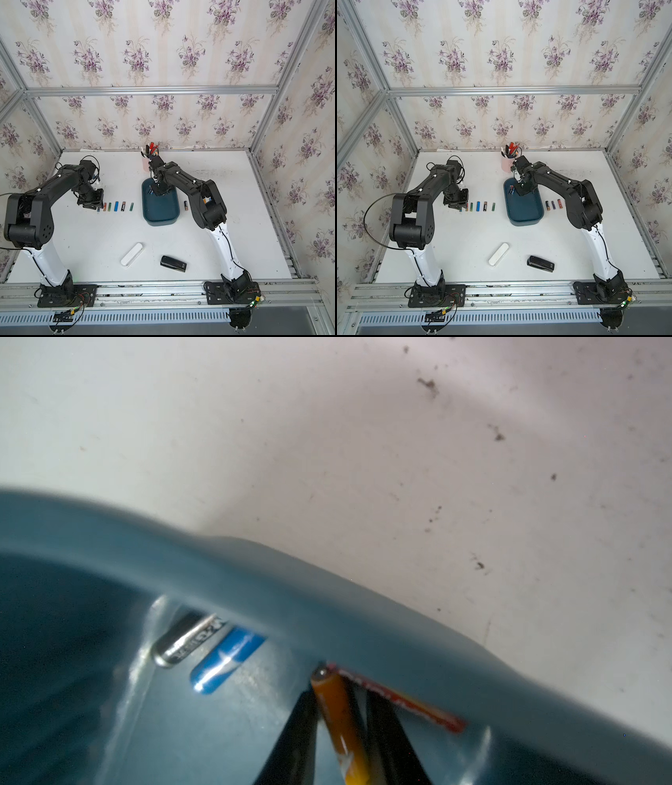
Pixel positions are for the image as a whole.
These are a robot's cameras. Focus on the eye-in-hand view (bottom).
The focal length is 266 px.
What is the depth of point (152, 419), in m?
0.079
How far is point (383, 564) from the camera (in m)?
0.087
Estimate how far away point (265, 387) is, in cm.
7.8
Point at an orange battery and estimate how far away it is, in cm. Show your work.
Location: (339, 730)
Endpoints: (329, 734), (359, 725)
Apparent size = √((359 - 329)² + (734 - 725)²) = 31 px
Physical size ≈ 1.0 cm
Distance = focal length · physical size / apparent size = 266 · 1.0 / 31 = 8.6 cm
